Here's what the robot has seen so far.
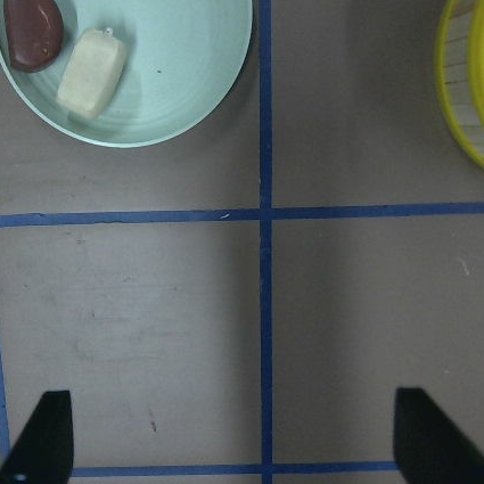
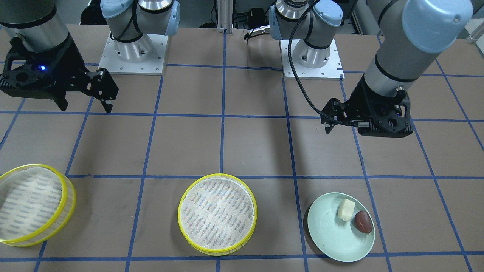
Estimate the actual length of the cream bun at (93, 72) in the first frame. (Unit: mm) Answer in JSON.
{"estimate_mm": 71}
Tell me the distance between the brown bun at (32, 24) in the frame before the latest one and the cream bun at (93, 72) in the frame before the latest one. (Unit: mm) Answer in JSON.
{"estimate_mm": 55}
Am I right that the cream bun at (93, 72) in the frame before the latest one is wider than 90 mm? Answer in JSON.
{"estimate": false}
